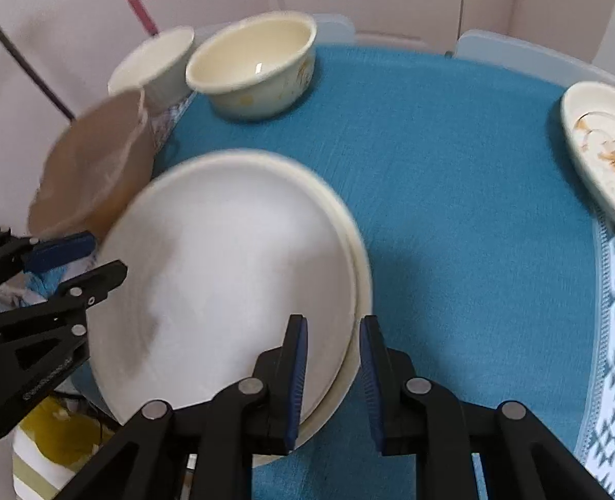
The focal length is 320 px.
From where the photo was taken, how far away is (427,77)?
236 mm

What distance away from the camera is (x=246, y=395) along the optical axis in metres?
0.074

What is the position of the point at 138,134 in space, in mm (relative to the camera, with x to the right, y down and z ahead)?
(-139, -92, 220)

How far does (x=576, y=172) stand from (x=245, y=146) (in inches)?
10.81

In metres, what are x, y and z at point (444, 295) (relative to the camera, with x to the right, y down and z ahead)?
(0.081, 0.028, 0.176)

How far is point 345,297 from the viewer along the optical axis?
0.144 metres

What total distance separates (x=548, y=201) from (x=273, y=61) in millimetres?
276

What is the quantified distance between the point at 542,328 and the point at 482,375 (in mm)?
50

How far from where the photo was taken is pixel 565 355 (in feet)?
0.466

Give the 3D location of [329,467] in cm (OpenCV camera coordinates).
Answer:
(1.1, 13.0, 15.6)

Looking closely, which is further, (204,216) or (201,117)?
(201,117)

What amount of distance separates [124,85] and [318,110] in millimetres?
250

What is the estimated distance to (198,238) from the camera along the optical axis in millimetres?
201

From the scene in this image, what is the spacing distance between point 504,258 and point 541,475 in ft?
0.517

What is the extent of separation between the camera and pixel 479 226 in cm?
18.5

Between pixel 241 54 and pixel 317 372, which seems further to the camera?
pixel 241 54

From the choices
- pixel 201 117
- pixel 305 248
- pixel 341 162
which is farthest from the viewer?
pixel 201 117

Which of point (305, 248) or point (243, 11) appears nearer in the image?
point (305, 248)

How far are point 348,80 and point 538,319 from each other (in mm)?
243

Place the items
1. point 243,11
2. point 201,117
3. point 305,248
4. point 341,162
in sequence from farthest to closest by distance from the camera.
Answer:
1. point 243,11
2. point 201,117
3. point 341,162
4. point 305,248

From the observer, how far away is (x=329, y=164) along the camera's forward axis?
0.741ft

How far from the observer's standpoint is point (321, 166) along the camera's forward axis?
0.744ft

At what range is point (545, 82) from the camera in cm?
21.0
